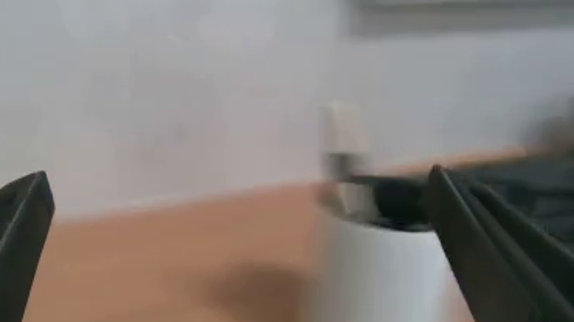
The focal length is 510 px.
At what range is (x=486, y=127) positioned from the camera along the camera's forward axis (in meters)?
1.419

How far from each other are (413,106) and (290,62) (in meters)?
0.364

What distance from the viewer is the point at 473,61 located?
4.275 ft

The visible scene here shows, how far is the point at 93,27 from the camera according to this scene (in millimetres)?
806

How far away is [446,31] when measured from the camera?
1222mm

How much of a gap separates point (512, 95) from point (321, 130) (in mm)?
668

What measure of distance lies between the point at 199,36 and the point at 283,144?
11.64 inches

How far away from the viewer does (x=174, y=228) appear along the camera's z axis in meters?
0.843

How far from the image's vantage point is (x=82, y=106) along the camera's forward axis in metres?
0.836

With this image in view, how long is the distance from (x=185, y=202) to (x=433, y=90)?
0.662 m

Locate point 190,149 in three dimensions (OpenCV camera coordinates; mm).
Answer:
(-188, -22, 971)

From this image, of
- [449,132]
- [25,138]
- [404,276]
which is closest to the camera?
[404,276]

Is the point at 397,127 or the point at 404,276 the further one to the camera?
the point at 397,127

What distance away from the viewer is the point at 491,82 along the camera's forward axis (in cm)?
136.1

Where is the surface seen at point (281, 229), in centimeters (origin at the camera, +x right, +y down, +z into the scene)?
(-1.1, 11.8, 86.5)

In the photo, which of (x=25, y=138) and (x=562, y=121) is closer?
(x=25, y=138)

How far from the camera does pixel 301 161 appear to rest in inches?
44.21
